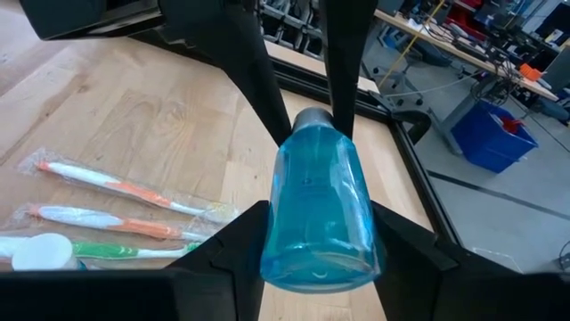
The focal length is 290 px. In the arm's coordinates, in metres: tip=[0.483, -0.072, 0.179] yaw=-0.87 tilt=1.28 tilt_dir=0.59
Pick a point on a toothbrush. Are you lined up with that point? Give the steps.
Toothbrush: pixel (76, 217)
Spot straight below the gripper: (314, 211)
Offset right in the picture ~ -0.135 m
Offset up in the picture ~ 0.080 m, ignoring height (the point only appears below the landing spot because of the viewpoint)
Picture right, in the arm's axes = (cos(yaw), sin(yaw)) = (cos(-0.87), sin(-0.87)) = (0.645, -0.764)
Picture up, in the arm's axes = (-sin(yaw), cos(yaw)) = (0.764, 0.645)
Move = offset right * picture right + offset up * picture up = -0.135 * (0.645, -0.764) + 0.080 * (0.764, 0.645) = (-0.026, 0.155) m
Goal = tip + move = (0.483, -0.072) + (-0.026, 0.155) = (0.457, 0.083) m
Length of the move = sqrt((-0.026)**2 + 0.155**2) = 0.157 m
Lined up (within 0.02 m)? 0.157 >= 0.02, so no
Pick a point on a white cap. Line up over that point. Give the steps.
White cap: pixel (44, 252)
Spot straight below the gripper: (314, 211)
Offset right in the picture ~ -0.105 m
Offset up in the picture ~ 0.006 m, ignoring height (the point only appears below the landing spot because of the viewpoint)
Picture right, in the arm's axes = (cos(yaw), sin(yaw)) = (cos(-0.87), sin(-0.87)) = (0.645, -0.764)
Picture up, in the arm's axes = (-sin(yaw), cos(yaw)) = (0.764, 0.645)
Move = offset right * picture right + offset up * picture up = -0.105 * (0.645, -0.764) + 0.006 * (0.764, 0.645) = (-0.063, 0.084) m
Goal = tip + move = (0.483, -0.072) + (-0.063, 0.084) = (0.420, 0.012) m
Length of the move = sqrt((-0.063)**2 + 0.084**2) = 0.105 m
Lined up already (within 0.02 m)? 0.105 >= 0.02, so no
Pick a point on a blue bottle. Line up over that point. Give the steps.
Blue bottle: pixel (321, 259)
Spot straight below the gripper: (314, 211)
Offset right in the picture ~ -0.006 m, ignoring height (the point only appears right of the landing spot because of the viewpoint)
Offset up in the picture ~ -0.030 m
Picture right, in the arm's axes = (cos(yaw), sin(yaw)) = (cos(-0.87), sin(-0.87)) = (0.645, -0.764)
Picture up, in the arm's axes = (-sin(yaw), cos(yaw)) = (0.764, 0.645)
Move = offset right * picture right + offset up * picture up = -0.006 * (0.645, -0.764) + (-0.030) * (0.764, 0.645) = (-0.027, -0.015) m
Goal = tip + move = (0.483, -0.072) + (-0.027, -0.015) = (0.456, -0.087) m
Length of the move = sqrt((-0.027)**2 + (-0.015)**2) = 0.031 m
Lined up already (within 0.02 m)? 0.031 >= 0.02, so no
